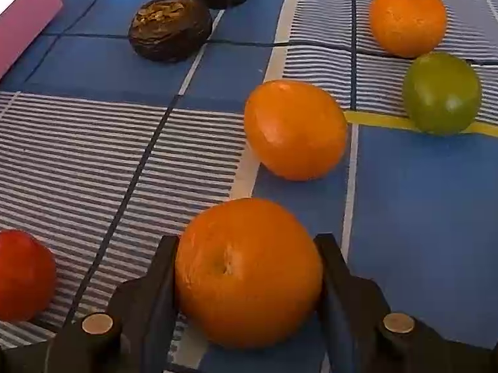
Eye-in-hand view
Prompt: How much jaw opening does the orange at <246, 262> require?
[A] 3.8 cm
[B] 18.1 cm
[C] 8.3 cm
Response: [A]

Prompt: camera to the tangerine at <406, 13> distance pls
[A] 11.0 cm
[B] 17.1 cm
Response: [B]

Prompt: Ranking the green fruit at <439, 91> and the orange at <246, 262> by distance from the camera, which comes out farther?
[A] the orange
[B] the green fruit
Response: [B]

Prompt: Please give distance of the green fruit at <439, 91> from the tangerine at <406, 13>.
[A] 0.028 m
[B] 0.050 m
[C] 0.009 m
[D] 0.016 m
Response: [B]

